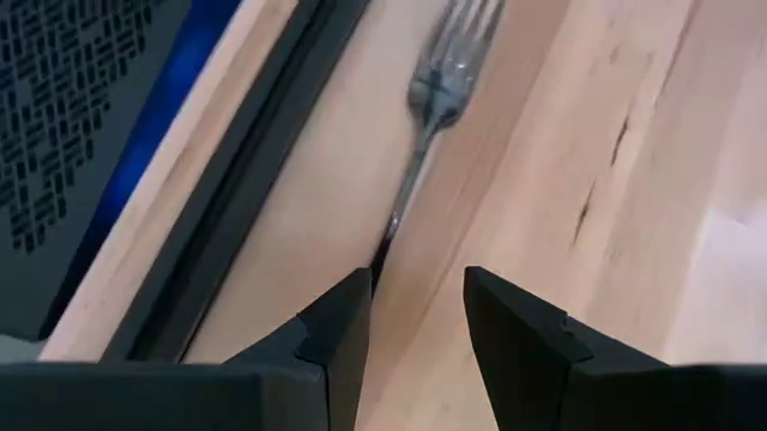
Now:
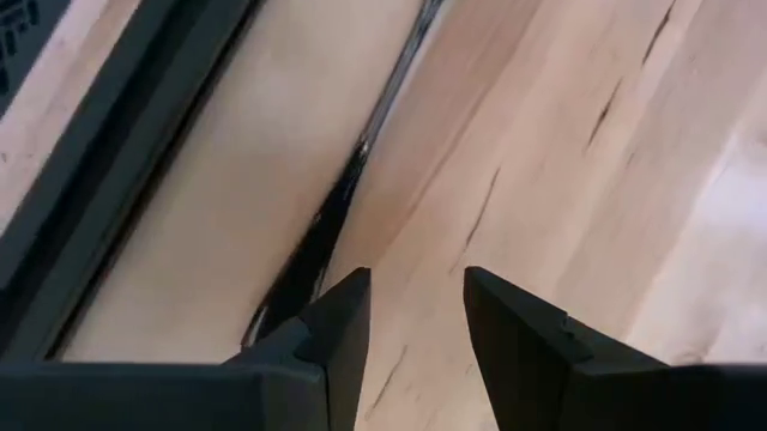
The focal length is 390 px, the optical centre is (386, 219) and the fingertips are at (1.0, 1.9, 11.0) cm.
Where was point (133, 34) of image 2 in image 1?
[193, 201]
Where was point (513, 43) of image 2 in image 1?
[493, 168]
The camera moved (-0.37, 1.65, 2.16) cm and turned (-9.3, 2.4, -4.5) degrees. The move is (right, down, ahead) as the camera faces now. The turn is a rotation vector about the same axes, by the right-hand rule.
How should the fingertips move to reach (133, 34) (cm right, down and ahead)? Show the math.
In image 1: (193, 201)
Lens distortion: small
Corrected for the turn = (193, 201) rotated by (9.3, -2.4, 4.5) degrees = (172, 119)
Parallax in y = 119 − 34 = 85 px
Pixels from centre = 119 − 219 = -100 px
Depth = (focal length × move down − pixels from centre × move ahead) / parallax = (390 × 1.65 − (-100) × 2.16) / 85 = (643.5 − (-216)) / 85 = 859.5 / 85 = 10.1 cm
Right of the camera ≈ -6.7 cm
Down from the camera ≈ -4.9 cm
From the fingertips = (right, down, depth) − fingertips = (-6.7, -4.9, 10.1) − (1.0, 1.9, 11.0) = (-7.7, -6.8, -0.9) cm
Between the fingers? no
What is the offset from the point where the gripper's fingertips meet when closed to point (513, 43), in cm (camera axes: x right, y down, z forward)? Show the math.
In image 1: (493, 168)
Lens distortion: small
Corrected for the turn = (493, 168) rotated by (9.3, -2.4, 4.5) degrees = (485, 111)
Parallax in y = 111 − 43 = 68 px
Pixels from centre = 111 − 219 = -108 px
Depth = (focal length × move down − pixels from centre × move ahead) / parallax = (390 × 1.65 − (-108) × 2.16) / 68 = (643.5 − (-233.28)) / 68 = 876.78 / 68 = 12.9 cm
Right of the camera = (x − centre x) × depth / focal length = (513 − 386) × 12.9 / 390 = 4.2 cm
Down from the camera = (y − centre y) × depth / focal length = (43 − 219) × 12.9 / 390 = -5.8 cm
From the fingertips = (right, down, depth) − fingertips = (4.2, -5.8, 12.9) − (1.0, 1.9, 11.0) = (3.2, -7.7, 1.9) cm
Between the fingers? no
